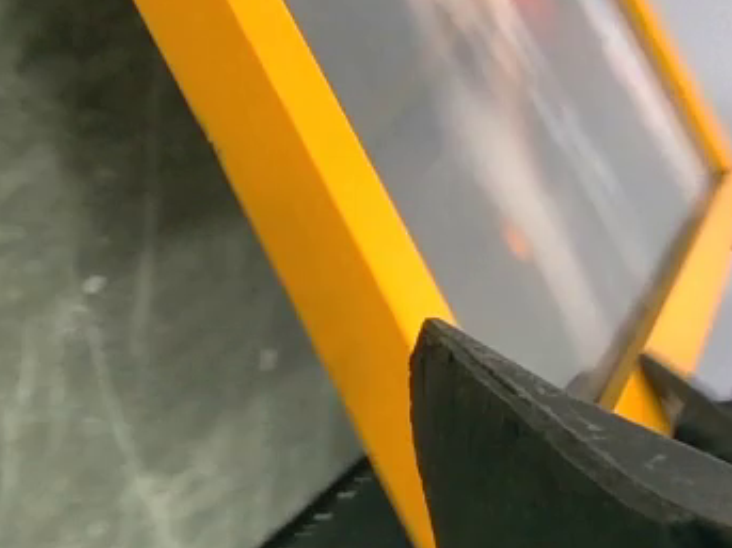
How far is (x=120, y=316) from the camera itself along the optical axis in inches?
12.53

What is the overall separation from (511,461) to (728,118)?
27.31 inches

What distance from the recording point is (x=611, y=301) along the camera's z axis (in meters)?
0.31

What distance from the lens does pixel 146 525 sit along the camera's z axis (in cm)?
33.1

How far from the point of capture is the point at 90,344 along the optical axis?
305mm

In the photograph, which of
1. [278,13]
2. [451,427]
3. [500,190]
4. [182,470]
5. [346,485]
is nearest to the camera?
[451,427]

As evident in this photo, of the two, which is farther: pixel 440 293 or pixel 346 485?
pixel 346 485

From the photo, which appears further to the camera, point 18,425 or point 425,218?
point 18,425

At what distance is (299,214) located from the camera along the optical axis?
17.9 centimetres

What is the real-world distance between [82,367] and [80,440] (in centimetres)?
2.4

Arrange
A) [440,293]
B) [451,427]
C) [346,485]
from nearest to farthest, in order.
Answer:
1. [451,427]
2. [440,293]
3. [346,485]

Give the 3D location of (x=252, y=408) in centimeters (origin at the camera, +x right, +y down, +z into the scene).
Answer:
(-4.8, 5.6, 38.6)

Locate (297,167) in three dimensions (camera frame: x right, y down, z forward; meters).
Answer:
(-0.013, -0.020, 0.175)

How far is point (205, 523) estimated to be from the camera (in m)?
0.36

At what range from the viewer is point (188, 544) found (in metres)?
0.35

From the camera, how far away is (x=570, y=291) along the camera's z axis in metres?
0.28

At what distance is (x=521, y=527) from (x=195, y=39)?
0.11 meters

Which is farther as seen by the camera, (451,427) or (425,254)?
(425,254)

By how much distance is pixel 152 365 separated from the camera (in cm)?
33.2

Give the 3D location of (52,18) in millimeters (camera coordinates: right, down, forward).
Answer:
(-103, -85, 288)

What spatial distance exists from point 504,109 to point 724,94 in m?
0.49

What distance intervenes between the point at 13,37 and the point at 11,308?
86 millimetres

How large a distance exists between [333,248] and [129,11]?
0.18m
